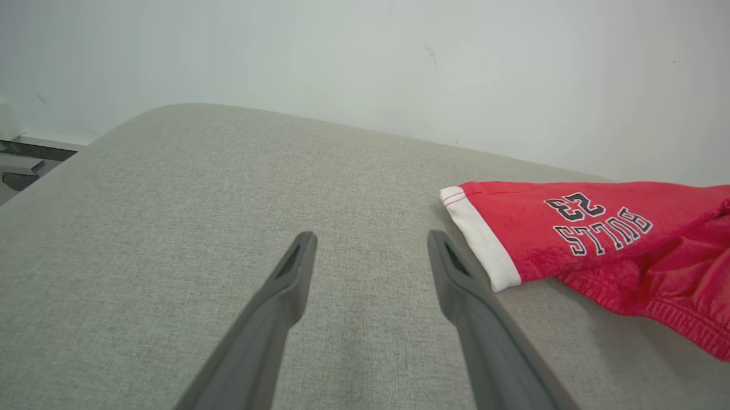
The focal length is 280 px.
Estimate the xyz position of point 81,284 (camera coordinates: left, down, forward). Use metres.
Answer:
(0.168, 0.052, 0.159)

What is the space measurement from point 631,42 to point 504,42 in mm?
259

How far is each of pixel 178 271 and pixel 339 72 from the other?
0.479 meters

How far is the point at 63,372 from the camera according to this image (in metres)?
0.126

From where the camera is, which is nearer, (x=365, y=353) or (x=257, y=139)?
(x=365, y=353)

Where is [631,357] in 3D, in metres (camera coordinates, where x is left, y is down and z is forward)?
(-0.175, 0.104, 0.171)

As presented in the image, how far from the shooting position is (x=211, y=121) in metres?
0.344

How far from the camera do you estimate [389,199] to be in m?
0.257

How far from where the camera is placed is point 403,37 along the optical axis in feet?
1.682

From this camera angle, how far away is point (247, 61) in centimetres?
53.1

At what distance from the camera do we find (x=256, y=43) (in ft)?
1.680

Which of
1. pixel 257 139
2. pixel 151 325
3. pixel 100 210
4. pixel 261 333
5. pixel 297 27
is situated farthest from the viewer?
pixel 297 27

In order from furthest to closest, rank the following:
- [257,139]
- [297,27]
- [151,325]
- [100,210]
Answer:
[297,27] > [257,139] > [100,210] > [151,325]

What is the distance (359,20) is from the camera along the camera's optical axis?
1.621ft

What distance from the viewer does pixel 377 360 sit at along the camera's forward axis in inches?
5.98

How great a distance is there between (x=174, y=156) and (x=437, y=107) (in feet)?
1.620

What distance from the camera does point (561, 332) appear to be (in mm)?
176

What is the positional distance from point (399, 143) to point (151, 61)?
0.521 metres

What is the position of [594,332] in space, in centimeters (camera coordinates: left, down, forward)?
(-15.6, 9.1, 18.1)

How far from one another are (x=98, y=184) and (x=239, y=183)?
0.114 metres

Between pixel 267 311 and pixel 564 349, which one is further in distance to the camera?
pixel 564 349

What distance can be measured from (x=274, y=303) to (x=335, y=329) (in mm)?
101

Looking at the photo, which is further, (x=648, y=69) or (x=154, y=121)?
(x=648, y=69)
